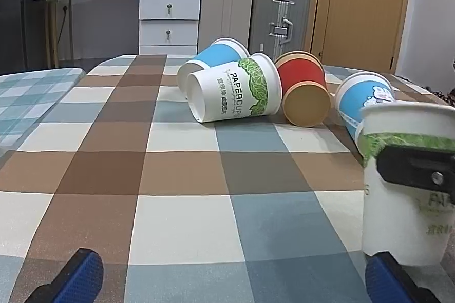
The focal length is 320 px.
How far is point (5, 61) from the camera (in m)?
1.61
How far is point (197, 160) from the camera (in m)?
0.29
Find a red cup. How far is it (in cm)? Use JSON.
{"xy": [306, 98], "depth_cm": 35.6}
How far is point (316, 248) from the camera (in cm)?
20.1
